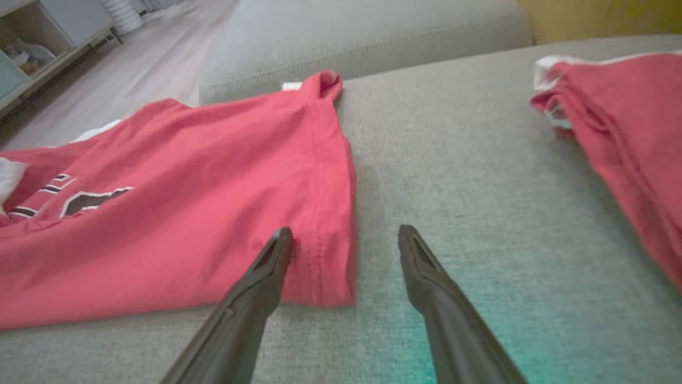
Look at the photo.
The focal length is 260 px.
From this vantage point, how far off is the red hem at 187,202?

142 mm

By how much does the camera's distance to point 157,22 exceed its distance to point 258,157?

2244 mm

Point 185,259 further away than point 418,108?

no

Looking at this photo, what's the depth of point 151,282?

120 mm

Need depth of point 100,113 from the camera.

1320 mm

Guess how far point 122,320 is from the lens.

124 mm

